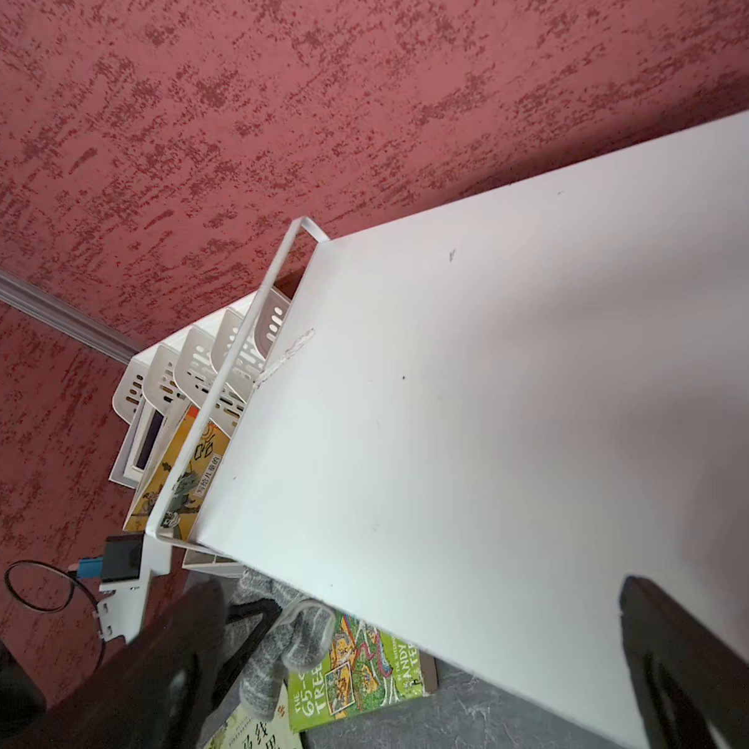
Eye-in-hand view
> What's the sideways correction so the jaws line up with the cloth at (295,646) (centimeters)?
Maybe 10.8 centimeters left.
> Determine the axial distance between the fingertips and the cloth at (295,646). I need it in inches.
Around 6.5 inches forward.
